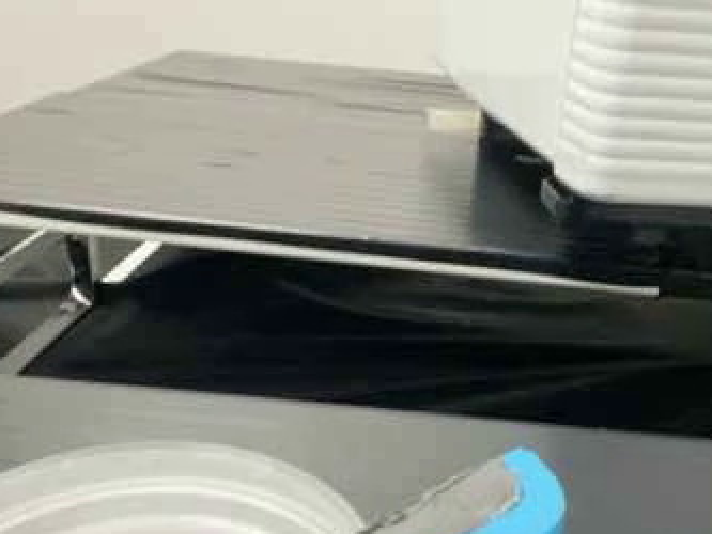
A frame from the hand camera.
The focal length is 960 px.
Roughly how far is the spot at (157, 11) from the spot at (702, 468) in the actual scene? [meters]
1.079m.

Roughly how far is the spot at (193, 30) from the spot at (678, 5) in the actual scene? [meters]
0.948m.

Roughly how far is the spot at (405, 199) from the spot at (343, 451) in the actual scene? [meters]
0.276m.

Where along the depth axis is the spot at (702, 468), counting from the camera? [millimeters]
260mm.

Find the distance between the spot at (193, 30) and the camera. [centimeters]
122.0cm.

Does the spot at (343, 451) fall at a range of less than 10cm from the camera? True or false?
False.

